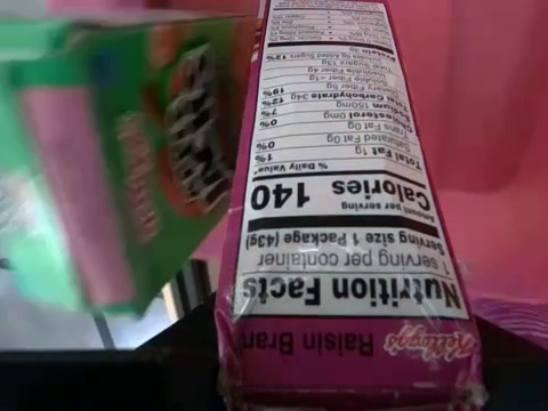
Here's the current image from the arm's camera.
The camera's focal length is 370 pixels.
What distance is the pink Raisin Bran carton at x=341, y=217 from the camera at? Tell me briefly.
6.7 centimetres or so.
Depth to the green carton at x=88, y=148, please. Tell me briefly.
Somewhere near 7.8 centimetres.
Say the depth of the spot at x=59, y=287. Tell me briefly.
Roughly 9.6 centimetres.
the spot at x=482, y=210 vs the spot at x=356, y=117, which is further away
Answer in a sentence.
The spot at x=482, y=210, it's more distant.
Please tell me the depth of the spot at x=501, y=110 as seen from the camera. Answer in a sentence.
It's about 16.1 centimetres away.
